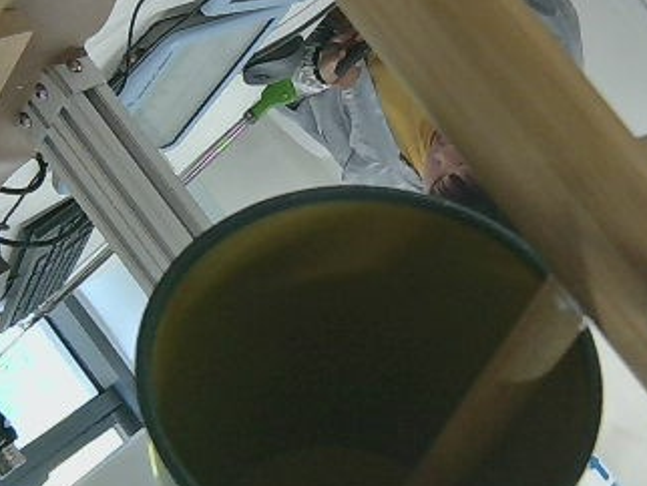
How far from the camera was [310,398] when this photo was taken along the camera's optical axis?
21.3 centimetres

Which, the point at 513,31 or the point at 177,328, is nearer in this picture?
the point at 513,31

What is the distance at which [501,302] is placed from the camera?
0.18 m

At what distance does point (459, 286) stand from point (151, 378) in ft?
0.20

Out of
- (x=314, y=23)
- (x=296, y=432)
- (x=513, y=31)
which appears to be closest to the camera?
(x=513, y=31)

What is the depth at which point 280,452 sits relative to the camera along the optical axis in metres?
0.22

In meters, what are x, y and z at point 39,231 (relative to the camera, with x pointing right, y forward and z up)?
(-0.371, 1.220, 0.015)

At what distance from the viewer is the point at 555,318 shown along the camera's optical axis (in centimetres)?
15.9

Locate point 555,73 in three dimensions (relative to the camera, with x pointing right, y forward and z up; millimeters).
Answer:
(36, 145, 27)

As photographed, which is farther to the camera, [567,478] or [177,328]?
[177,328]

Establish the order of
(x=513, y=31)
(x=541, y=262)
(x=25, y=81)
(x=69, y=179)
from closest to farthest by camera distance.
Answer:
(x=513, y=31) → (x=541, y=262) → (x=25, y=81) → (x=69, y=179)

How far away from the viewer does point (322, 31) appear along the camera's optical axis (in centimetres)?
148.7

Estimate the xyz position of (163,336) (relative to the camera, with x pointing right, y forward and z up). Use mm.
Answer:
(-29, 170, -17)

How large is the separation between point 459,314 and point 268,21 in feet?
2.99

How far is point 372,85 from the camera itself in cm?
163.8

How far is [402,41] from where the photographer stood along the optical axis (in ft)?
0.49

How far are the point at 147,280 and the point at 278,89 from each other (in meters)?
0.96

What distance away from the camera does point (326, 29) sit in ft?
4.82

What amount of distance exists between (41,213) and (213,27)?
0.42 m

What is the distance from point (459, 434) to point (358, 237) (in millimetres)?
42

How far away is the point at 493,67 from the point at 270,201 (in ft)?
0.17

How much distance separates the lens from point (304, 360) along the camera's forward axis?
0.20m

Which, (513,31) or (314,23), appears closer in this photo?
(513,31)
